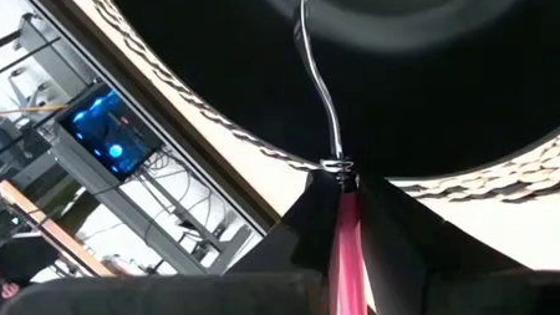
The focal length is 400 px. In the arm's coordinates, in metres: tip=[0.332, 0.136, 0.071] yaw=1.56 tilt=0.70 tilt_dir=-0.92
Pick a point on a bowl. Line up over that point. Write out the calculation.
Bowl: pixel (467, 10)
Going straight down, the gripper lands at: (402, 105)
Error right in the image ~ 0.007 m
Error up in the image ~ 0.024 m
Image right, in the arm's axes = (cos(yaw), sin(yaw)) = (cos(1.56), sin(1.56)) = (0.011, 1.000)
Image up, in the arm's axes = (-sin(yaw), cos(yaw)) = (-1.000, 0.011)
Move = error right * image right + error up * image up = 0.007 * (0.011, 1.000) + 0.024 * (-1.000, 0.011) = (-0.024, 0.007) m
Goal = tip + move = (0.332, 0.136) + (-0.024, 0.007) = (0.308, 0.143) m
Length of the move = sqrt((-0.024)**2 + 0.007**2) = 0.025 m
Lined up to begin with (within 0.02 m)? 0.025 >= 0.02, so no
